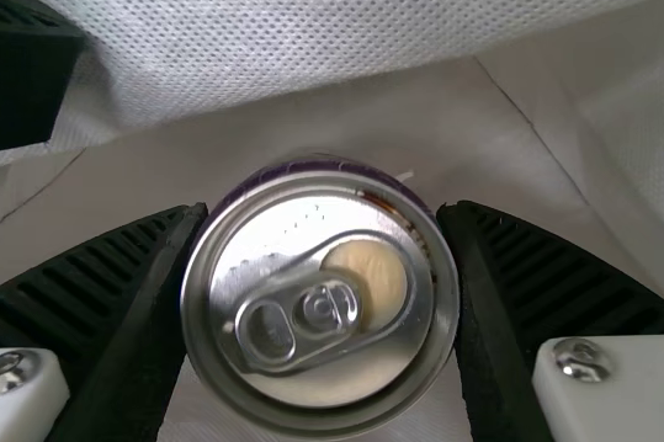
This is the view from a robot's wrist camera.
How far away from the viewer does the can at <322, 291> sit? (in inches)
Somewhere near 4 in.
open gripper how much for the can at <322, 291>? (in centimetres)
Something like 5 cm.
